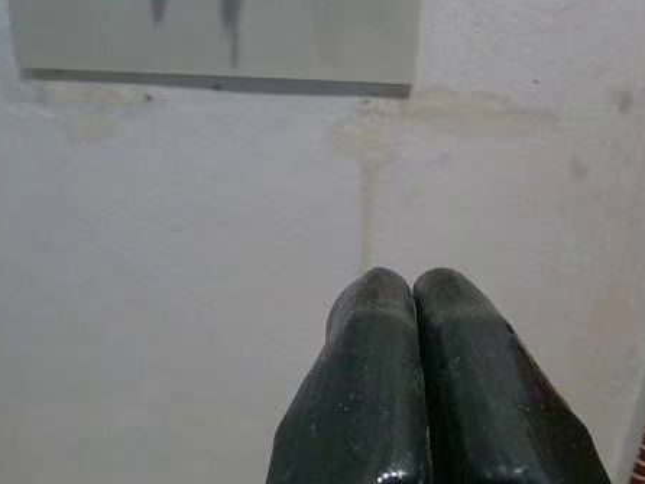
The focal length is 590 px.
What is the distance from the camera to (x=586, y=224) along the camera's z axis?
52.1 centimetres

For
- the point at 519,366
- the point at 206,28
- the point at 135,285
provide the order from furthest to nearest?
the point at 135,285
the point at 206,28
the point at 519,366

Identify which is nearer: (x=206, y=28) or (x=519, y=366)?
(x=519, y=366)

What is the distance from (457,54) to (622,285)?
278mm

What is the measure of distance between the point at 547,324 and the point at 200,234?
34.2 cm

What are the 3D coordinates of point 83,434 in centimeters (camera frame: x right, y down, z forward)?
(-24.5, 19.8, 60.6)

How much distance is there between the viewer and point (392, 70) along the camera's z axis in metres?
0.462

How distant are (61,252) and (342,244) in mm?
248

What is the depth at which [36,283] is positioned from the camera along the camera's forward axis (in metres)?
0.540

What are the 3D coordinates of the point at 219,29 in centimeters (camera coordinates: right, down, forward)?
(-7.8, -16.0, 45.0)

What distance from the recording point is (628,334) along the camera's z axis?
57.0 centimetres

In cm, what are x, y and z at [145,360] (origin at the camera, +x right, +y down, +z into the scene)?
(-17.1, 11.5, 57.2)

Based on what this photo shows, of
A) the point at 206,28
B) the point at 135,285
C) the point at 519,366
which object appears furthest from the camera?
the point at 135,285

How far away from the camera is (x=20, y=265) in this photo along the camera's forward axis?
21.01 inches

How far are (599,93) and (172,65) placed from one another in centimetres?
34.6

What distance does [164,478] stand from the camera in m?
0.630

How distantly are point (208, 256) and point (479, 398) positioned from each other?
0.482m

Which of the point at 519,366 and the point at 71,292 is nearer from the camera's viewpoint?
the point at 519,366

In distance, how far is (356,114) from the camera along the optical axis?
479 mm

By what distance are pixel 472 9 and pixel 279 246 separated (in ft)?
0.823

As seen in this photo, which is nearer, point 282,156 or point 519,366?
point 519,366

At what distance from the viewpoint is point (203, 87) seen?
18.52 inches

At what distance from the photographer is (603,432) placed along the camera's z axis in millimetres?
620
